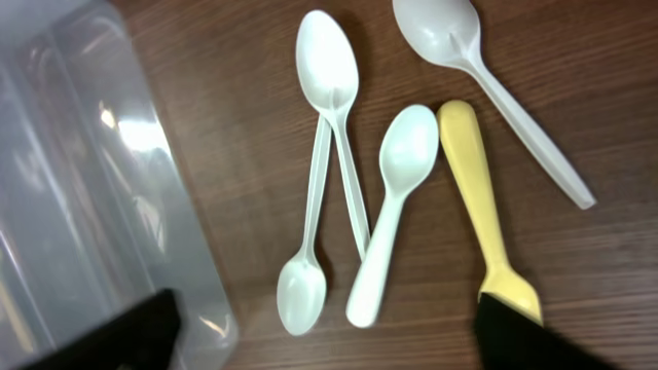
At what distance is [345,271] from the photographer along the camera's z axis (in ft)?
0.79

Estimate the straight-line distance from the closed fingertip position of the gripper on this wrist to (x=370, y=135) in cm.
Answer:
14.0

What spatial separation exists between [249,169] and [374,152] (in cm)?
9.3

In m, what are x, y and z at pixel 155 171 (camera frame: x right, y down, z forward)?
(-0.138, -0.010, 0.269)

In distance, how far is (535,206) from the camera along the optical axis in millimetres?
196

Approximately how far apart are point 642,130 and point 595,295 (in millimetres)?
98

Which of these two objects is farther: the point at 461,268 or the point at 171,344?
the point at 461,268

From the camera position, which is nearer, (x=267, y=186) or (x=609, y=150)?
(x=609, y=150)

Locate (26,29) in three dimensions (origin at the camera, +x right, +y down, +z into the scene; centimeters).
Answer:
(-24.8, -12.8, 27.4)

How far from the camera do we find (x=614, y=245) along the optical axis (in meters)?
0.19

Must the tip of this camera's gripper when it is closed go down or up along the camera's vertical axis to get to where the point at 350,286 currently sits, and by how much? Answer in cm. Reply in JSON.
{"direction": "down", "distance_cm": 4.0}

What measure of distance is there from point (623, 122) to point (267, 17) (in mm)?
215

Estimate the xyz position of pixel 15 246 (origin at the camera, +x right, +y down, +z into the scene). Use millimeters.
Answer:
(-320, 64, 341)

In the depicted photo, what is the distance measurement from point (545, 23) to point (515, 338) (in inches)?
6.90

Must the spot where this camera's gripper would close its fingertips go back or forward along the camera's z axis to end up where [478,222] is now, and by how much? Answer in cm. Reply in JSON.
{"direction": "forward", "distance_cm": 10.2}

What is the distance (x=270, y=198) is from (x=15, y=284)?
1.073 feet

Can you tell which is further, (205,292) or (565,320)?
(205,292)

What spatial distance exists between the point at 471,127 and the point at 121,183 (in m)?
0.27

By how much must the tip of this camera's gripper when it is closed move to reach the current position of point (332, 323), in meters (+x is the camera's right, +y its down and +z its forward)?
(0.005, 0.071, 0.158)

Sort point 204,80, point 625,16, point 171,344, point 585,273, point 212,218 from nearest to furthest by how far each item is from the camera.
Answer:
1. point 171,344
2. point 625,16
3. point 585,273
4. point 204,80
5. point 212,218

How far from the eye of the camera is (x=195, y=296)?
0.29 meters

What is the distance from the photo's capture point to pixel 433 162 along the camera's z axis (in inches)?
7.97

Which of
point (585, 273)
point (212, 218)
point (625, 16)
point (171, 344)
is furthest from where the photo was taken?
point (212, 218)

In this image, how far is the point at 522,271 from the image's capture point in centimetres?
20.6

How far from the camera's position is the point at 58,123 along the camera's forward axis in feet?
0.94

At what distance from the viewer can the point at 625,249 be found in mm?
188

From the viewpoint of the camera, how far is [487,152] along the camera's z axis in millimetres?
197
